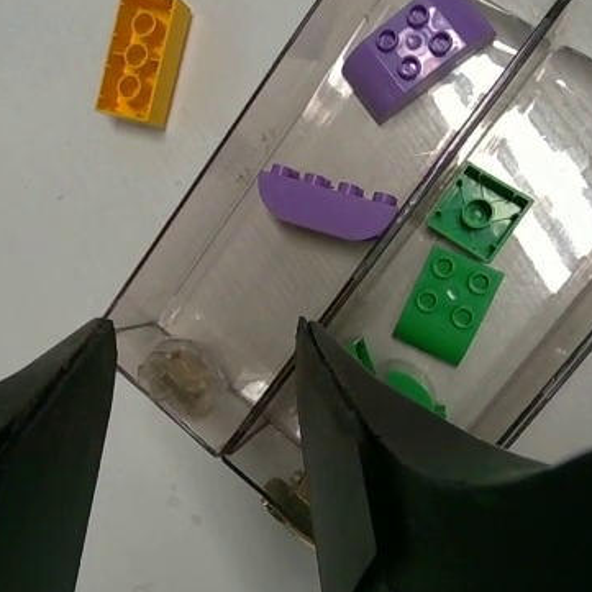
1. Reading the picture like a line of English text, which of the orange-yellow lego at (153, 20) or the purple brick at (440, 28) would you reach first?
the orange-yellow lego
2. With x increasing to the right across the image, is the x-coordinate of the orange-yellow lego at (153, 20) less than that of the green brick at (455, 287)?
yes
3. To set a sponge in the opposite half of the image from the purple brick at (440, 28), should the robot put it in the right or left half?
left
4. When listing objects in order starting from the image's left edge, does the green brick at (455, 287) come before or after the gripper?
after
